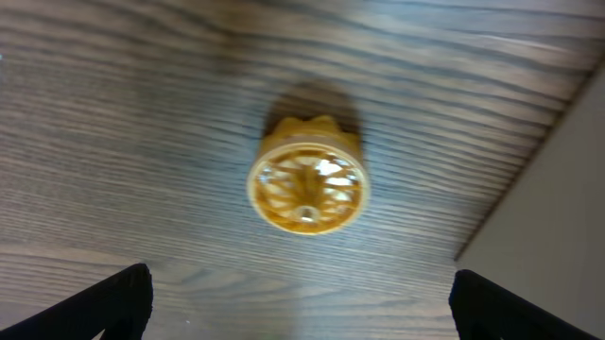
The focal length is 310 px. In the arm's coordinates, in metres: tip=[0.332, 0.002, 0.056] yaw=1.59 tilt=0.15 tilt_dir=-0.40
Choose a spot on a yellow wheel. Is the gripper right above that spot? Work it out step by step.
Yellow wheel: at (307, 178)
Where the gripper would land: (306, 216)
Error right in the picture: about 0.000 m
Error up in the picture: about 0.010 m
Picture right, in the arm's axes = (cos(yaw), sin(yaw)) = (cos(1.59), sin(1.59)) = (-0.019, 1.000)
Picture up, in the arm's axes = (-sin(yaw), cos(yaw)) = (-1.000, -0.019)
Move = error right * picture right + error up * picture up = 0.000 * (-0.019, 1.000) + 0.010 * (-1.000, -0.019) = (-0.010, 0.000) m
Goal = tip + move = (0.332, 0.002) + (-0.010, 0.000) = (0.322, 0.002) m
Length of the move = sqrt((-0.010)^2 + 0.000^2) = 0.010 m
Lined up (within 0.02 m)? 0.010 < 0.02, so yes
